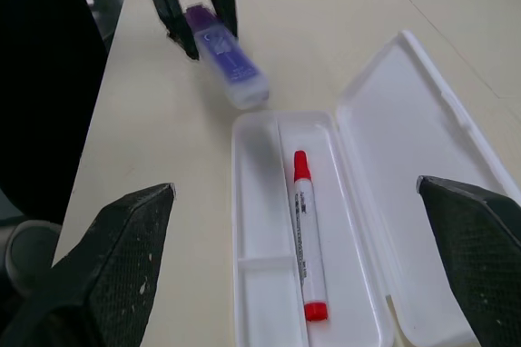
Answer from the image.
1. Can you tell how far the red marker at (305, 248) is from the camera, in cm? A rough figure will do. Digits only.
23
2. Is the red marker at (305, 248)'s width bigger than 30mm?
No
